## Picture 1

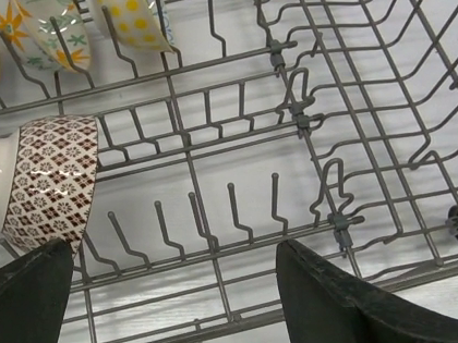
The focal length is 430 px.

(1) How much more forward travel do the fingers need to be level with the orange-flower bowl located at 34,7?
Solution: 32.8cm
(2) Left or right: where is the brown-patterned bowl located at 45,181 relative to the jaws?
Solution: left
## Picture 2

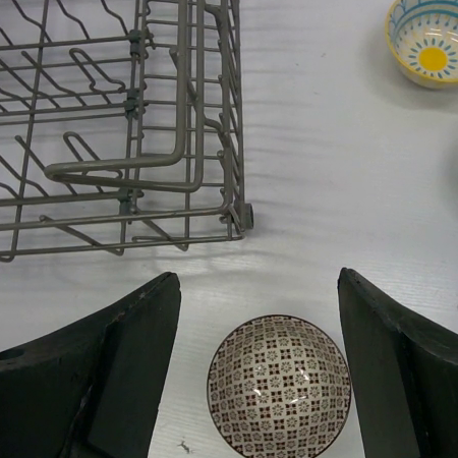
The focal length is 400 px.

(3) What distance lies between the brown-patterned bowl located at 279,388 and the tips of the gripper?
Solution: 25.3cm
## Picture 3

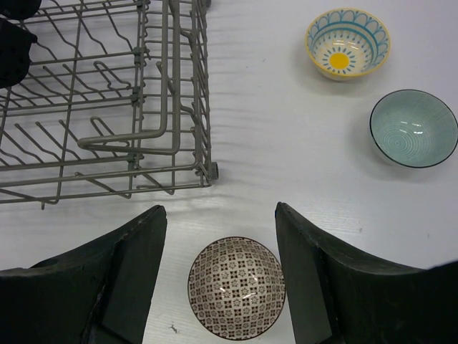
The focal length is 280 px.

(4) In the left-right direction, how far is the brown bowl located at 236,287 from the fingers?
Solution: right by 1.4cm
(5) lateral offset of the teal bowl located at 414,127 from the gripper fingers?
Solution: right by 27.0cm
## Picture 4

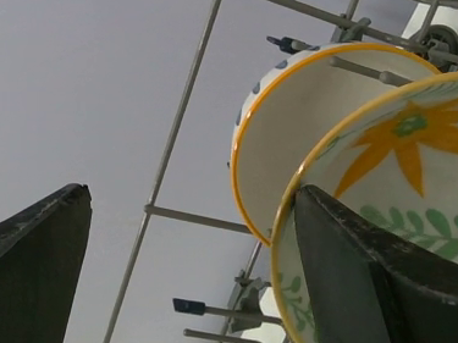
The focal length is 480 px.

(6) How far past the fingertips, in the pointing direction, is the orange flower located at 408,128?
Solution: 2.7cm
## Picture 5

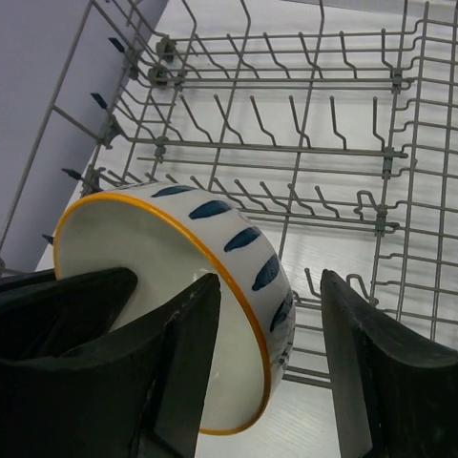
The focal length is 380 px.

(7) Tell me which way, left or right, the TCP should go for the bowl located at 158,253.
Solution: left
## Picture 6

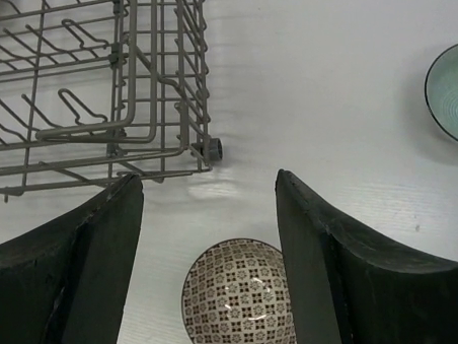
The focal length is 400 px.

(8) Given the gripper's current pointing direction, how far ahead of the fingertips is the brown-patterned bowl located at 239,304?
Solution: 4.3cm
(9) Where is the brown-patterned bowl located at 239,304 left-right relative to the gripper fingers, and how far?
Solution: right by 2.2cm
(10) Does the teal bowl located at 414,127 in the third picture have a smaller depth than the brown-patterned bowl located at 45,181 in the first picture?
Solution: no
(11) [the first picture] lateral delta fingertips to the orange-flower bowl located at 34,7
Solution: left by 14.5cm
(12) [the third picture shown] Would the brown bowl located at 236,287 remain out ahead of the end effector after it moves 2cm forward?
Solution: yes
